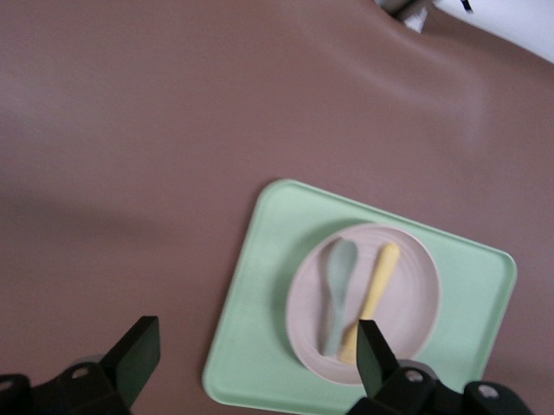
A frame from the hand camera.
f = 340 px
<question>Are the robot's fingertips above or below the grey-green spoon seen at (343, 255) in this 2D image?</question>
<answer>The robot's fingertips appear below the grey-green spoon seen at (343, 255) in the 2D image.</answer>
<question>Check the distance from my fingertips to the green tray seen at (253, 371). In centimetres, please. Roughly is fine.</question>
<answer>The green tray seen at (253, 371) is located 25 cm from the end effector's fingertips.</answer>
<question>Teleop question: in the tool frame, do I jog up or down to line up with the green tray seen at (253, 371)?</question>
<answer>In the gripper's own frame, pointing straight at the green tray seen at (253, 371) requires the gripper to move down.</answer>
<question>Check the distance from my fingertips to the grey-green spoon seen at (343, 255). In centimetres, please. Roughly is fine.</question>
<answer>The grey-green spoon seen at (343, 255) is located 23 cm from the end effector's fingertips.</answer>
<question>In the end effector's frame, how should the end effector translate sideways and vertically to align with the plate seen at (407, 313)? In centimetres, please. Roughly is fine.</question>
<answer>To center the plate seen at (407, 313) on the tool axis, the gripper moves 17 cm to the right and 9 cm down.</answer>
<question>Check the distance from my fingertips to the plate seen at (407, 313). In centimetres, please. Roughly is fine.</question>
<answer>The plate seen at (407, 313) is located 32 cm from the end effector's fingertips.</answer>
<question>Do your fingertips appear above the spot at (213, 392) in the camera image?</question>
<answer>Yes.</answer>
